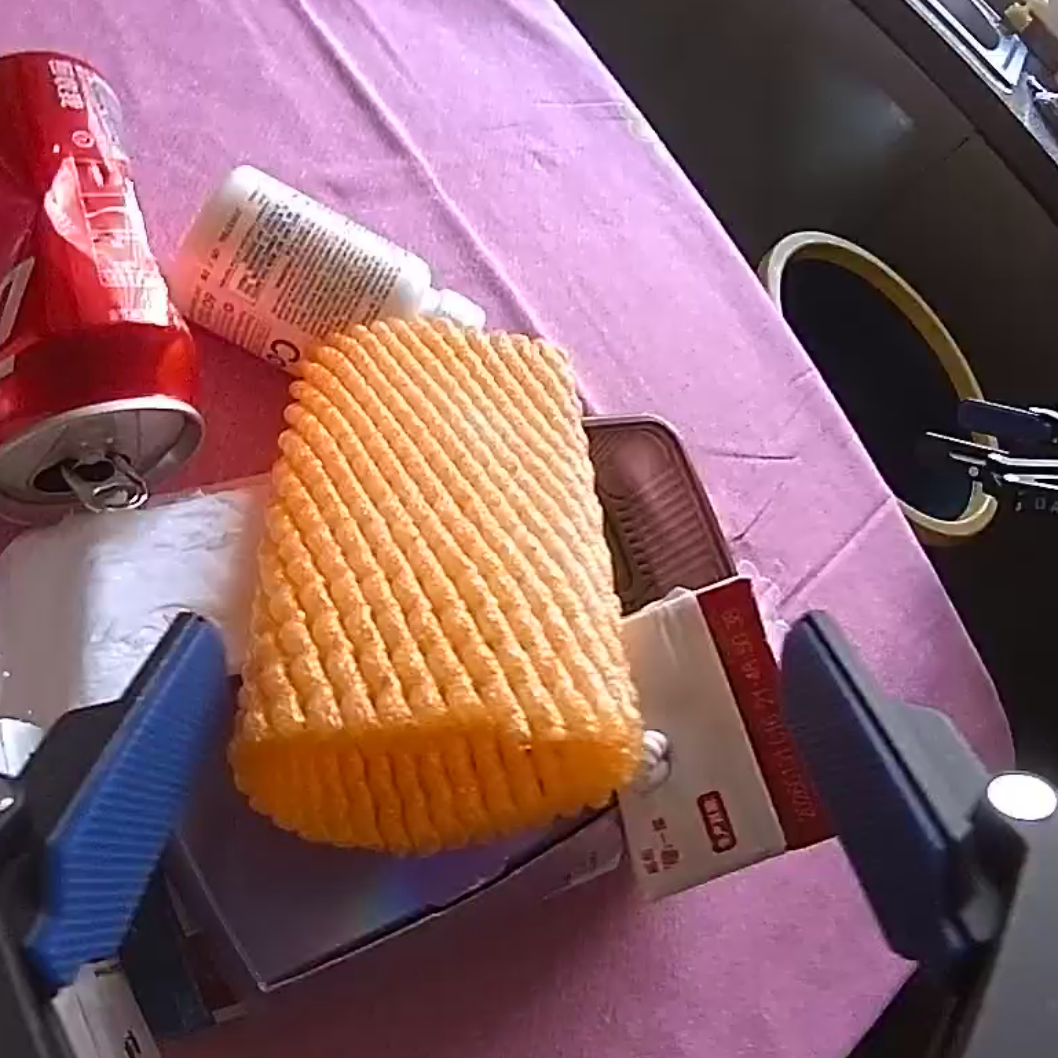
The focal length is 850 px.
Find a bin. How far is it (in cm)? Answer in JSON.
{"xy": [800, 259], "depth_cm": 54.1}
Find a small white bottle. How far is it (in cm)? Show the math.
Location: (290, 266)
Edges: (285, 372), (362, 226)
Size in the image = √((362 − 285)² + (372 − 226)²) = 165 px
True size ≈ 4.5 cm
Depth = focal length × true size ÷ size in the image = 850 × 4.5 ÷ 165 = 23.2 cm
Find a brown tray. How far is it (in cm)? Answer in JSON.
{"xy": [662, 513], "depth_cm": 26.3}
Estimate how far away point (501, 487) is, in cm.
15.4
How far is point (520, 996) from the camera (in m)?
0.181
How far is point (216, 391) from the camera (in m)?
0.232
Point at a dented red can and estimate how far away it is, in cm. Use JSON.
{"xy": [43, 279], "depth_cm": 15.3}
